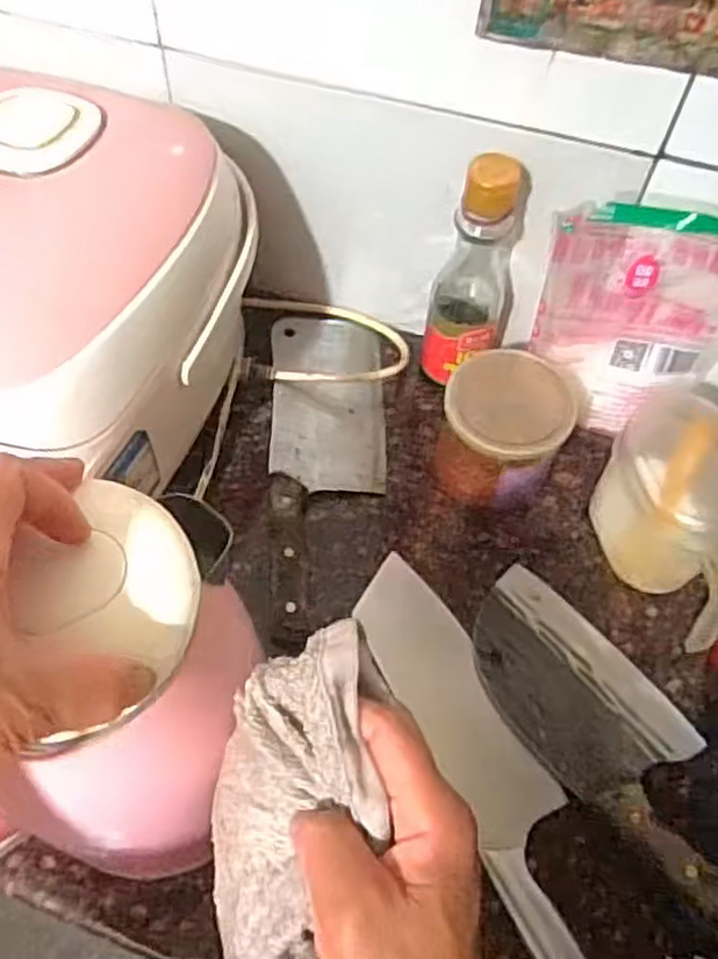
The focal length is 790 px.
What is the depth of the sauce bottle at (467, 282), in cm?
56.6
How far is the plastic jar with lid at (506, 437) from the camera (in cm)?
56.5
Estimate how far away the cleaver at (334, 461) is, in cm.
59.4
